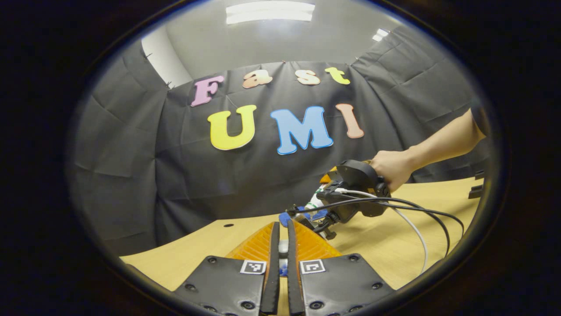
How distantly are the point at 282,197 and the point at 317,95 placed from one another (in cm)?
86.8

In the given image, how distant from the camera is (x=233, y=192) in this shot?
2.644ft

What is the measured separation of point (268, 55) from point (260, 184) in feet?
4.92

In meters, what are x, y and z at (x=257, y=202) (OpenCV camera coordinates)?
(-0.155, 0.291, 0.823)

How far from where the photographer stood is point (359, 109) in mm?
956

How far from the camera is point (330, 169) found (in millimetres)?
860

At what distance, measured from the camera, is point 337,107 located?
0.94 m

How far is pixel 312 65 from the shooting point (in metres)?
1.05

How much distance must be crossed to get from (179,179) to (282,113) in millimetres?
856

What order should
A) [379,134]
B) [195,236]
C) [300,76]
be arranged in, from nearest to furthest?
1. [195,236]
2. [379,134]
3. [300,76]

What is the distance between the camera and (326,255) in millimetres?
70

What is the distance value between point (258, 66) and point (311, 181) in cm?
123.1

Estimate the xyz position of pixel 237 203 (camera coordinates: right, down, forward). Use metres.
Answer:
(-0.282, 0.297, 0.809)

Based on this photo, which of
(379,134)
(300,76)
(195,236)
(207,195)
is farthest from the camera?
(300,76)

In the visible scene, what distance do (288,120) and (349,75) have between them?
2.963 feet

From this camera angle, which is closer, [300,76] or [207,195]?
[207,195]

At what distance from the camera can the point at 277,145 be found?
86.1 centimetres

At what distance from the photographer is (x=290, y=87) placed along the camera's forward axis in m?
0.95

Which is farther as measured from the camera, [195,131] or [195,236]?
[195,131]

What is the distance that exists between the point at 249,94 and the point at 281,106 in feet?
0.88

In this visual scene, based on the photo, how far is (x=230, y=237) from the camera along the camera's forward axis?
48.7cm

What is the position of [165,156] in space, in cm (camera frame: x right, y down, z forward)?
(-82.0, -4.0, 72.8)

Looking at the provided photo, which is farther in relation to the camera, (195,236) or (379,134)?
(379,134)
